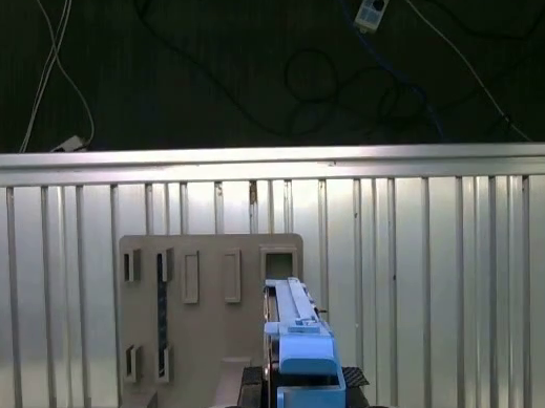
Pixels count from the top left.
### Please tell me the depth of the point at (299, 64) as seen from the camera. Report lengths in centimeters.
Its depth is about 133.5 cm.

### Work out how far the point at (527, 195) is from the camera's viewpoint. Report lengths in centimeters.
Estimated at 48.6 cm.

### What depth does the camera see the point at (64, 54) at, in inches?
That's 52.5 in.

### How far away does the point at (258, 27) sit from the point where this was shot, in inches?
Looks like 52.6 in.

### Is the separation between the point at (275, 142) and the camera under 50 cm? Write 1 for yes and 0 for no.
0

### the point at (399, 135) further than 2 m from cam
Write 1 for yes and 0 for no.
0

